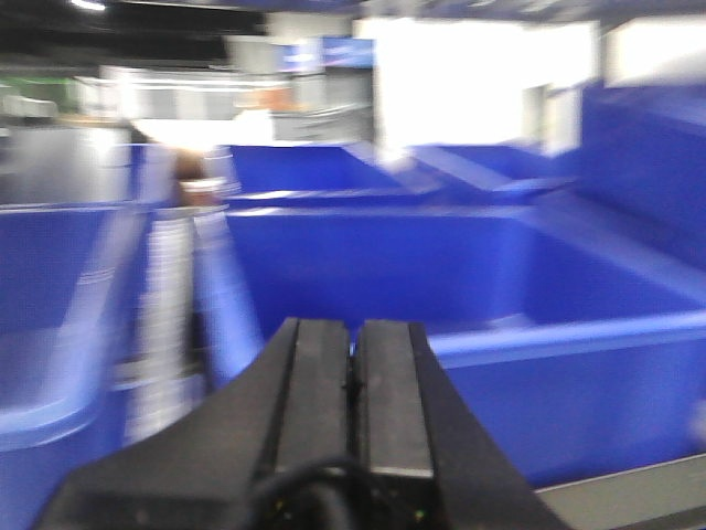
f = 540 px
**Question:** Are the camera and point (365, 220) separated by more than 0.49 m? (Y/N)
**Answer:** Y

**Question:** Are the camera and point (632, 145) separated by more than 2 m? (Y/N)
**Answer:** N

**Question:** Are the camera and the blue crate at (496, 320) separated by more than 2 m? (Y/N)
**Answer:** N

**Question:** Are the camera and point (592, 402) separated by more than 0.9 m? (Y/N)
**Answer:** N

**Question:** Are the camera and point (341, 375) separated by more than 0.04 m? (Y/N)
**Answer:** Y

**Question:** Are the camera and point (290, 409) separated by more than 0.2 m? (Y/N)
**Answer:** N

